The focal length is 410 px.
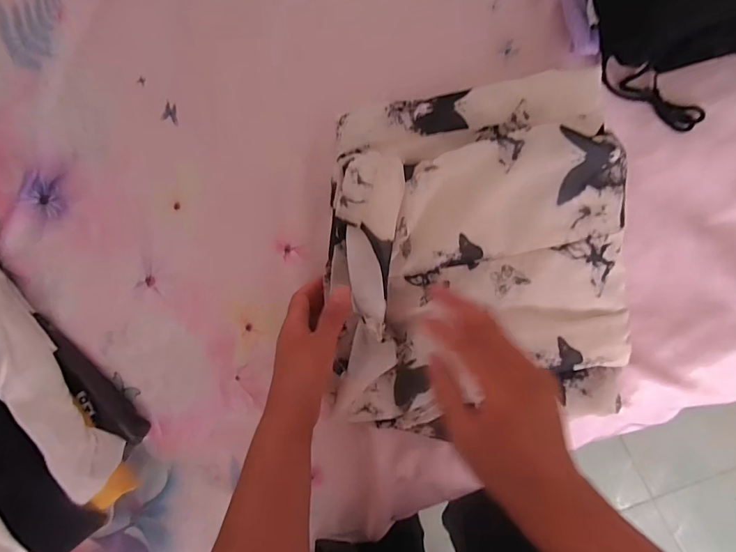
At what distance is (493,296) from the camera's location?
0.379m

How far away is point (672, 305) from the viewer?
437 millimetres

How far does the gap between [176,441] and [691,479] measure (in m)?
1.104

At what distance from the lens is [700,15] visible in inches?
14.06

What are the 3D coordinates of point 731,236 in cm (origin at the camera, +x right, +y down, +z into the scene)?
(34.3, -3.7, 42.7)

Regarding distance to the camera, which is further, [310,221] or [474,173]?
[310,221]

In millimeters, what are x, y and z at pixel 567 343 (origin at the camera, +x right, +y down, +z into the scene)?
(175, 60, 385)

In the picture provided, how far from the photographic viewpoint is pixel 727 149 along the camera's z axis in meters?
0.416

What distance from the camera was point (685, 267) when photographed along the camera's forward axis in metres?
0.434

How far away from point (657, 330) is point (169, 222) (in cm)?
52.2

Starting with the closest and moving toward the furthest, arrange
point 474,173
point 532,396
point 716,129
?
point 532,396, point 474,173, point 716,129

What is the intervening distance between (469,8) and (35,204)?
52.1 centimetres

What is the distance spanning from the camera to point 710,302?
0.433m

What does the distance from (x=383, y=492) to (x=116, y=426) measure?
311 mm

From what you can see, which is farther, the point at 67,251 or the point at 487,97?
the point at 67,251

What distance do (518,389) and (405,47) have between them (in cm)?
36.1

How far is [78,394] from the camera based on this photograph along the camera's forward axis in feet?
1.469

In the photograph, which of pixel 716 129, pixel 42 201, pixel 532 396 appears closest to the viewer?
pixel 532 396

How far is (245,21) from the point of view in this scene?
432mm

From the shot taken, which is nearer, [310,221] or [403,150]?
[403,150]

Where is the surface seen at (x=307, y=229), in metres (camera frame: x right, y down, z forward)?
(-0.069, -0.050, 0.448)

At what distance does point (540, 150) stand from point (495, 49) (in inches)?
5.39

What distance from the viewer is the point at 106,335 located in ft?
1.515
